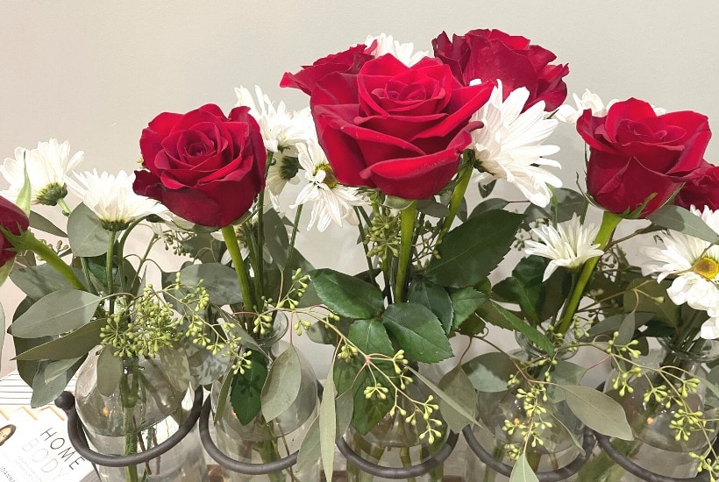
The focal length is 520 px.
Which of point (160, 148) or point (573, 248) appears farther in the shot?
point (573, 248)

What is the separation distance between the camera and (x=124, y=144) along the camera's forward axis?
2.41 feet

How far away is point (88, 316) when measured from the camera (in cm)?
48

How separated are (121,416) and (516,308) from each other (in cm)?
51

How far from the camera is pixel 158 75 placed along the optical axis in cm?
68

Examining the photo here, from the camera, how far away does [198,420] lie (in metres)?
0.64

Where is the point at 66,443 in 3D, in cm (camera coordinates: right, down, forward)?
(-43, 29, 76)

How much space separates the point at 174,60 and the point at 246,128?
0.32m

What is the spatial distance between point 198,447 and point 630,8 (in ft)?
2.48

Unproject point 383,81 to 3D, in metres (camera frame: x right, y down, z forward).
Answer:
(0.02, -0.11, 0.37)

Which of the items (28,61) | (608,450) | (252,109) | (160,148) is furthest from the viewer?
(28,61)

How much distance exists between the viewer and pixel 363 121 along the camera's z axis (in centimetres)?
34

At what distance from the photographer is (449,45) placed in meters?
0.45

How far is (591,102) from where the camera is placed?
19.9 inches

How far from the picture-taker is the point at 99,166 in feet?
2.49

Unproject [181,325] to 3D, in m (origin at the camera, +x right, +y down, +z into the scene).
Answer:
(-0.18, 0.09, 0.54)

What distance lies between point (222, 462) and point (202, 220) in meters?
0.30

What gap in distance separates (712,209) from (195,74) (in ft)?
1.99

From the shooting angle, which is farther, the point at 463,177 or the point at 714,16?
the point at 714,16

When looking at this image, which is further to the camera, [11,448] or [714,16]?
[11,448]

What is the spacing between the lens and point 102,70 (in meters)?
0.69

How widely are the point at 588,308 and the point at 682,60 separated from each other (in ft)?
1.03

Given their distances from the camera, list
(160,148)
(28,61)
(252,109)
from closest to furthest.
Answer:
(160,148) → (252,109) → (28,61)
